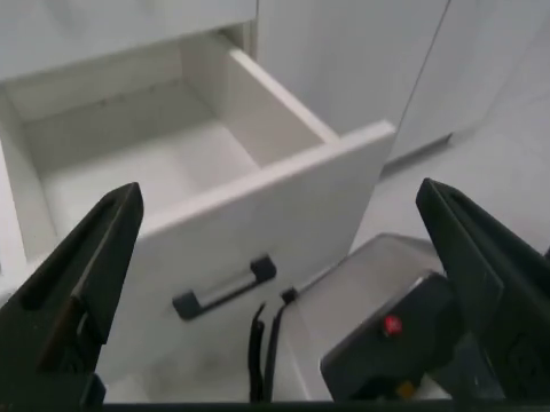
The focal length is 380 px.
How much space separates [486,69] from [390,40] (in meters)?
0.450

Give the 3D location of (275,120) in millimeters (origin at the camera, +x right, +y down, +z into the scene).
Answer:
(-1, -105, 465)

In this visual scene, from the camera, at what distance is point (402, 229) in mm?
995

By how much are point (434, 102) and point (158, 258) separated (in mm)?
885

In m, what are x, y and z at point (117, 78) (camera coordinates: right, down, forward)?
(-0.264, -0.212, 0.611)

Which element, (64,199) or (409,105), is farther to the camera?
(409,105)

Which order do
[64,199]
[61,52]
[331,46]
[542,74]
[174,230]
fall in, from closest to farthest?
[174,230] → [61,52] → [64,199] → [331,46] → [542,74]

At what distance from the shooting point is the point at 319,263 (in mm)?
472

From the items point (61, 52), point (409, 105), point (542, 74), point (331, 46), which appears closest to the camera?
point (61, 52)

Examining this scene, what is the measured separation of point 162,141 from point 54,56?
8.47 inches

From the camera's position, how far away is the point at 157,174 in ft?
1.738

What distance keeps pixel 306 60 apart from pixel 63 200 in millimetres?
409

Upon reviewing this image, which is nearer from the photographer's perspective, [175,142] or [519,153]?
[175,142]

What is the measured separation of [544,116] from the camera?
145.2cm

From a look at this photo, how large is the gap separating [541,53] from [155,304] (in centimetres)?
213.0

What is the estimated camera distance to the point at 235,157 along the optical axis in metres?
0.570

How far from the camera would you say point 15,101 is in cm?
54.5

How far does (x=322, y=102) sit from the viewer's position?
685 millimetres

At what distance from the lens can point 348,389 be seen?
0.505 m

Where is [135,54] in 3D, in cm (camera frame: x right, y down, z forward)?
(-22.8, -24.7, 60.0)

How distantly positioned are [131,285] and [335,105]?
21.74 inches

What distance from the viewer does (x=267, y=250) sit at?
14.03 inches

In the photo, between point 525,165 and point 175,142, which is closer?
point 175,142
